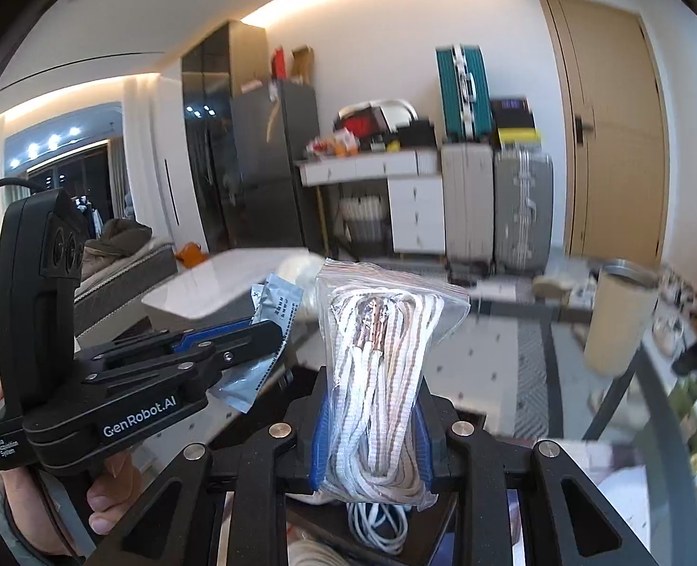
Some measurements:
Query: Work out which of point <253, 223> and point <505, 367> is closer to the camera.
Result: Point <505, 367> is closer.
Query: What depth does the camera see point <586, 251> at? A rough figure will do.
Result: Approximately 1.6 metres.
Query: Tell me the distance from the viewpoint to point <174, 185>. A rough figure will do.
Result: 2.7 metres from the camera.
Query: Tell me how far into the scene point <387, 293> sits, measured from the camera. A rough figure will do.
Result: It's about 0.1 metres away.
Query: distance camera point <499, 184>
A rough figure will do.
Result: It's about 1.4 metres away.
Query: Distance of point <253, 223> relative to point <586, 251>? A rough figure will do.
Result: Straight line: 2.6 metres.
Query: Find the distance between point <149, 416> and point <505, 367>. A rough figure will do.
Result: 0.4 metres or so.
